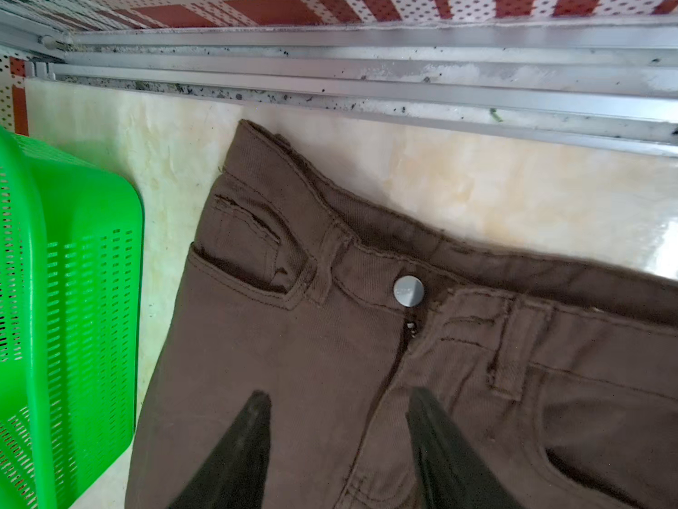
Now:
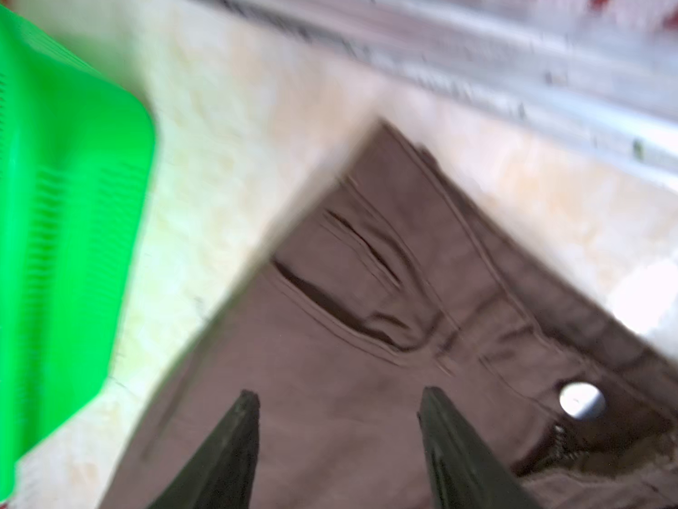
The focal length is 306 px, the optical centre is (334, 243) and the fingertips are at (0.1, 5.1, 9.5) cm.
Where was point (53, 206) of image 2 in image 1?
[64, 272]
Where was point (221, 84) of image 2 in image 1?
[181, 149]
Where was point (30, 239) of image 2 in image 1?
[48, 303]
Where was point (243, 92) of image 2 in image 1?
[198, 151]
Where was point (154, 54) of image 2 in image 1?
[131, 140]
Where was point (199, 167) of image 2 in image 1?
[176, 219]
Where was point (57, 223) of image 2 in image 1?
[69, 286]
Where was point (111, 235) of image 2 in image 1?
[115, 292]
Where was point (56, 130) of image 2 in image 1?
[60, 214]
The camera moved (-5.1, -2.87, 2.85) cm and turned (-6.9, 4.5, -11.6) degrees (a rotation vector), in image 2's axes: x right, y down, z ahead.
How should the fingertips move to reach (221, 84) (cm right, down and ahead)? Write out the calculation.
Same point in image 1: (181, 149)
Lens distortion: small
Without the rotation = (181, 149) rotated by (6.9, -4.5, 11.6) degrees = (169, 67)
Parallax in x = 169 - 221 = -52 px
Pixels from centre = 169 - 334 = -165 px
Depth = (focal length · move right - pixels from centre · move ahead) / parallax = (306 · (-5.1) - (-165) · 2.85) / (-52) = (-1560.6 - (-470.25)) / (-52) = -1090.35 / (-52) = 21.0 cm
Right of the camera ≈ -7.8 cm
Down from the camera ≈ -10.2 cm
Offset = (right, down, depth) - fingertips = (-7.8, -10.2, 21.0) - (0.1, 5.1, 9.5) = (-7.9, -15.3, 11.5) cm
Would the fingertips close on that exact spot? no
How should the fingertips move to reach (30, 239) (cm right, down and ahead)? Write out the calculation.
Same point in image 1: (48, 303)
Lens distortion: small, but non-square pixels can throw off triangulation
Depth ≈ 17.9 cm
Right of the camera = (x - centre x) · depth / focal length = (30 - 334) · 17.9 / 306 = -17.8 cm
Down from the camera = (y - centre y) · depth / focal length = (239 - 243) · 17.9 / 306 = -0.2 cm
Offset = (right, down, depth) - fingertips = (-17.8, -0.2, 17.9) - (0.1, 5.1, 9.5) = (-17.9, -5.3, 8.4) cm
Would the fingertips close on that exact spot? no
